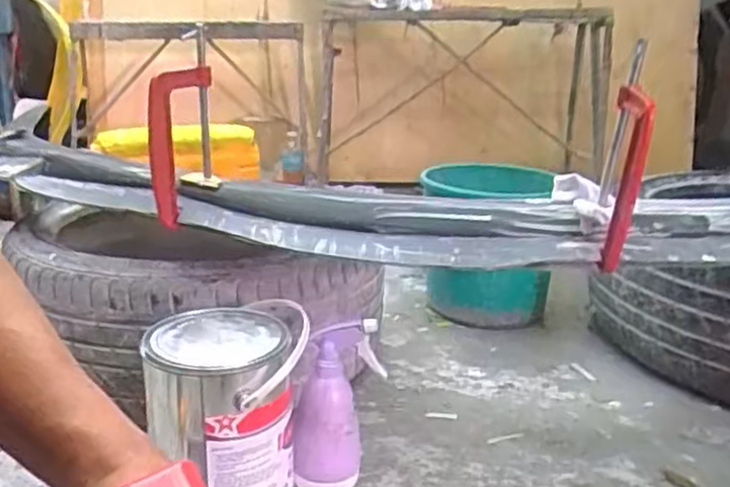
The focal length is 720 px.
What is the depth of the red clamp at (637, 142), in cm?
80.0
